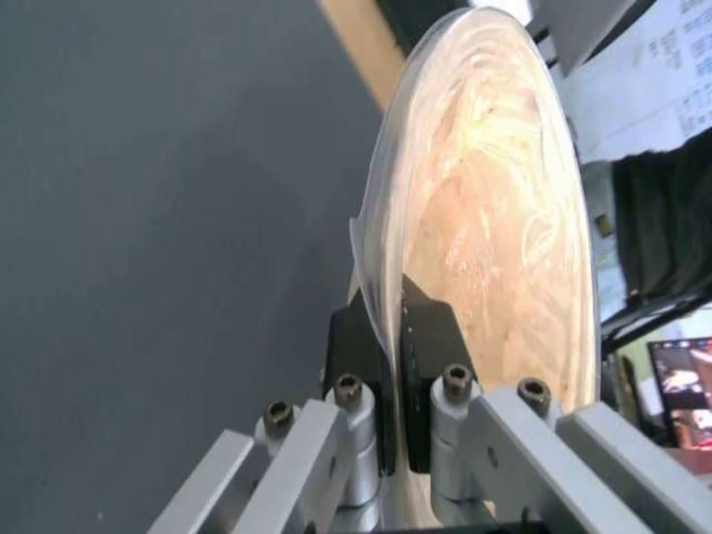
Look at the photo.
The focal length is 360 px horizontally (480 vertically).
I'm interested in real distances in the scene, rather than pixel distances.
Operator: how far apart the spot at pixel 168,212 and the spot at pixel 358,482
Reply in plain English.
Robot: roughly 13.1 centimetres
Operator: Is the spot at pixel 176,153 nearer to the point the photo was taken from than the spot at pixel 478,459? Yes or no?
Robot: No
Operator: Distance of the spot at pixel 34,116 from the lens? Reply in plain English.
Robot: The camera is 14.0 centimetres from the spot at pixel 34,116.
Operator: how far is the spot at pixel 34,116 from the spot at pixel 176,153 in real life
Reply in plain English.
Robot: ~5.4 centimetres
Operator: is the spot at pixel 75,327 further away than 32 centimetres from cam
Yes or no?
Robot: No
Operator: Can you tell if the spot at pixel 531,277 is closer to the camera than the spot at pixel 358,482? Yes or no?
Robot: No
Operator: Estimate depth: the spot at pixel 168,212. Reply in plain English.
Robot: 17.1 centimetres.
